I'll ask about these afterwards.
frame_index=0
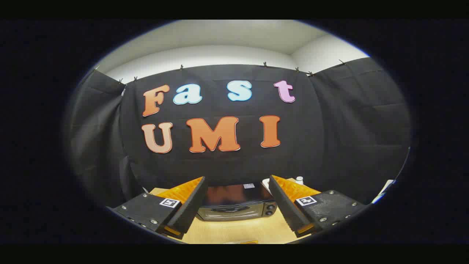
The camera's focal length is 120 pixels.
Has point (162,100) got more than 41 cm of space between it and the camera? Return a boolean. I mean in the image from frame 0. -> true
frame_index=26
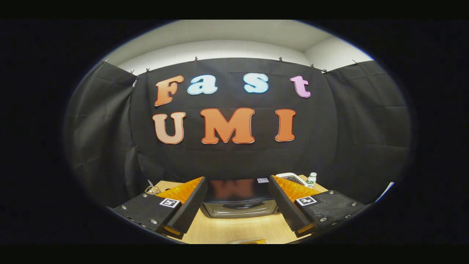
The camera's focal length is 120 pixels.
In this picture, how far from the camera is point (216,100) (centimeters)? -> 82.6
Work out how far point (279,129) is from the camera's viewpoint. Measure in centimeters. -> 86.1
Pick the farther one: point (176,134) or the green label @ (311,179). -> point (176,134)
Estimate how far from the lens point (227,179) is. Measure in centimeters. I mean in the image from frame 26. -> 89.3
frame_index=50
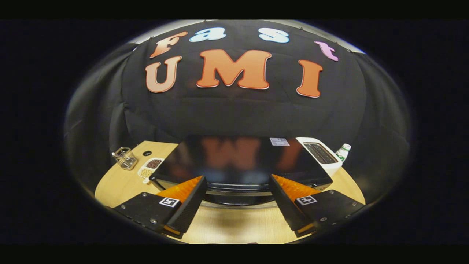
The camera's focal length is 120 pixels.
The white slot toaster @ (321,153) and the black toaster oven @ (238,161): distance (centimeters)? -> 36.0
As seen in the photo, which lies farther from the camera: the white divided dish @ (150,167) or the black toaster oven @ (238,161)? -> white divided dish
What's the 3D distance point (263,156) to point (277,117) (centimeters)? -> 45.3
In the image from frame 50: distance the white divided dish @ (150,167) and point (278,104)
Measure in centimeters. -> 73.8
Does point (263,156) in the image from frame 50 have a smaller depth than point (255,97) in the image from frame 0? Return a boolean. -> true
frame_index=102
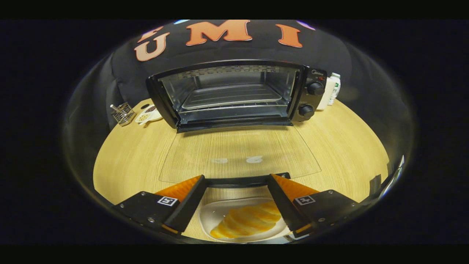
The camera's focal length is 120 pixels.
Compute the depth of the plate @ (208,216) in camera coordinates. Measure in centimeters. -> 14.6
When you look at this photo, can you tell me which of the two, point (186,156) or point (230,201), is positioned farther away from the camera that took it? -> point (186,156)
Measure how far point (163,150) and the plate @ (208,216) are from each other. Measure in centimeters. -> 21.4
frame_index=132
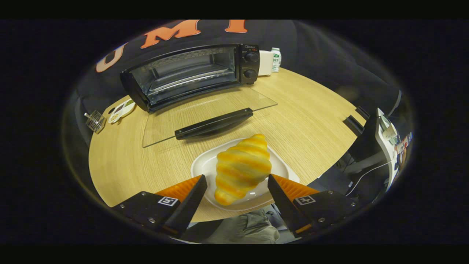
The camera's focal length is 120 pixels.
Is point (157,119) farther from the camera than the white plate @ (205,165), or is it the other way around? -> point (157,119)
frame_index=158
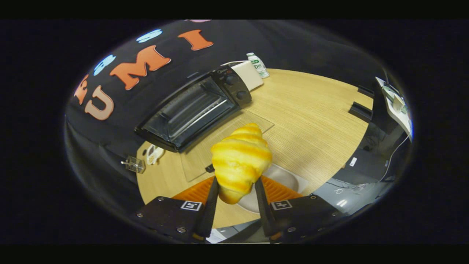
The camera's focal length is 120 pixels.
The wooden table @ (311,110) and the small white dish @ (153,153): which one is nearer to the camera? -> wooden table
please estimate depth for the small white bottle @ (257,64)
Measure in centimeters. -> 42.6
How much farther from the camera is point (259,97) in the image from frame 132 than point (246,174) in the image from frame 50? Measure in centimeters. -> 8.5
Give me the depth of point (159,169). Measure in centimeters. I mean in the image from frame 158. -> 41.7
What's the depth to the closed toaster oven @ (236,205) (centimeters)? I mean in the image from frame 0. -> 42.8
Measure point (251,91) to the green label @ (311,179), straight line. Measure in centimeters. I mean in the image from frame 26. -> 79.7
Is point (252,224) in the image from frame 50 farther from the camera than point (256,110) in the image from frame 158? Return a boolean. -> false
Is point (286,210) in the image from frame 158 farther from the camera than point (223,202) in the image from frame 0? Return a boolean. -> false
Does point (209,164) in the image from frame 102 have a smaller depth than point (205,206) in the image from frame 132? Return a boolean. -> false
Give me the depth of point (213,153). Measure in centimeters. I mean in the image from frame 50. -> 27.9
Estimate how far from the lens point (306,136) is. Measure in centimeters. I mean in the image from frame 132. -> 23.0
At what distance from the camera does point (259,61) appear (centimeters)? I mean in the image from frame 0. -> 136.0
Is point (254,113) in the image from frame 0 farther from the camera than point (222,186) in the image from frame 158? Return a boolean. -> true
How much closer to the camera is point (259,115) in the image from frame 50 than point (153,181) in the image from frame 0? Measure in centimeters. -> 16.7
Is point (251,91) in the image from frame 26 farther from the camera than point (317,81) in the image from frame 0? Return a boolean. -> false
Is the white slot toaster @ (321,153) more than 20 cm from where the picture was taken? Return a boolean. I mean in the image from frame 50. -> true
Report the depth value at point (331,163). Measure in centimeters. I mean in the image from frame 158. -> 18.8
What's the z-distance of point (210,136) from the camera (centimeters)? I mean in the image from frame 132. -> 23.3
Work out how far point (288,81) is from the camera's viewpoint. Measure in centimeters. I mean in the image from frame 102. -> 22.2
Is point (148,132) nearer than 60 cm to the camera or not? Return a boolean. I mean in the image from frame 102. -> true
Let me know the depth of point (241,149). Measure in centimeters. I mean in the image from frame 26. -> 86.9
